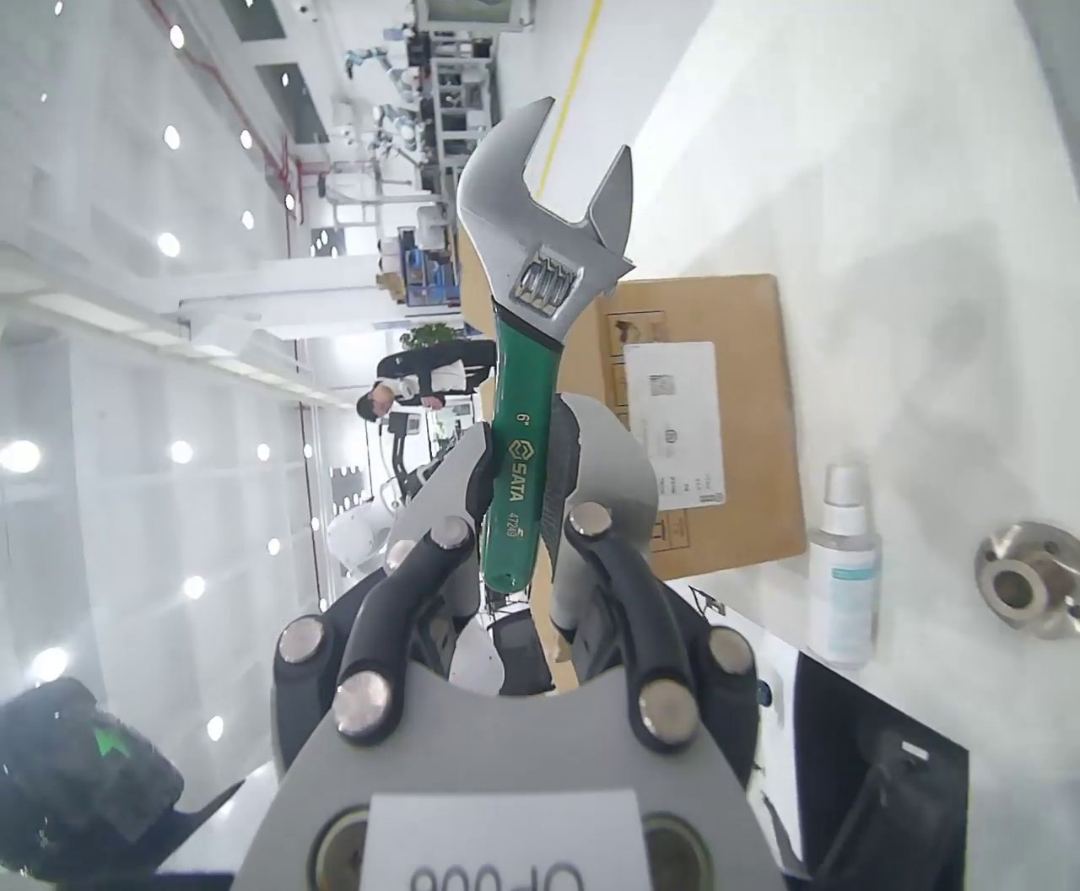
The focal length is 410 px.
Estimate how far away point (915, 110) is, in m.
0.20
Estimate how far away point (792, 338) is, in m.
0.32
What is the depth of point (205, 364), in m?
5.39
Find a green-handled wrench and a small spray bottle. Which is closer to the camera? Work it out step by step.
Green-handled wrench: pixel (545, 267), depth ≈ 10.1 cm
Small spray bottle: pixel (845, 546), depth ≈ 25.6 cm
Compare the depths: 10.1 < 25.6
Answer: green-handled wrench
